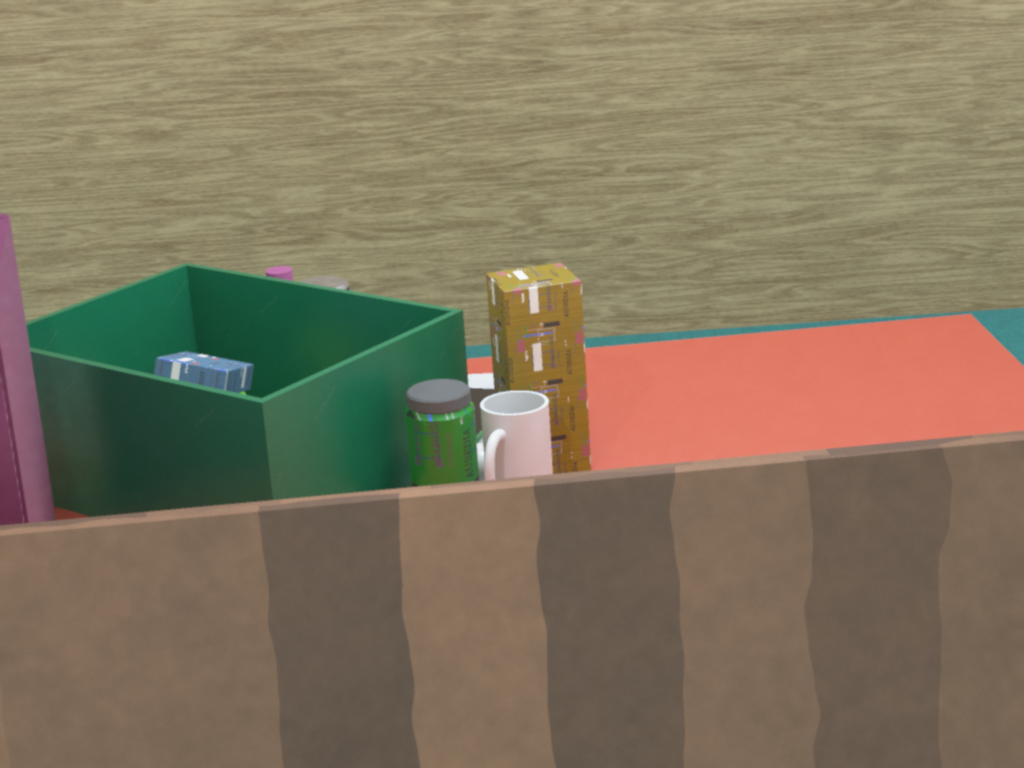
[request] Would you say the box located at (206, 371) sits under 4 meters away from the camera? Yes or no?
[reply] yes
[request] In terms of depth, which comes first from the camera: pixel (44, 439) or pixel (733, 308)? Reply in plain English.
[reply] Depth-wise, of pixel (44, 439) and pixel (733, 308), the nearer is pixel (44, 439).
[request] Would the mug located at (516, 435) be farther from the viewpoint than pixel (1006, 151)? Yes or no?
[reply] no
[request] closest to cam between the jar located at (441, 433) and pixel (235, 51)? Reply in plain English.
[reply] Checking the jar located at (441, 433) against pixel (235, 51), the one with less depth is the jar located at (441, 433).
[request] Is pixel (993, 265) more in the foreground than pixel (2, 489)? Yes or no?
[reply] no
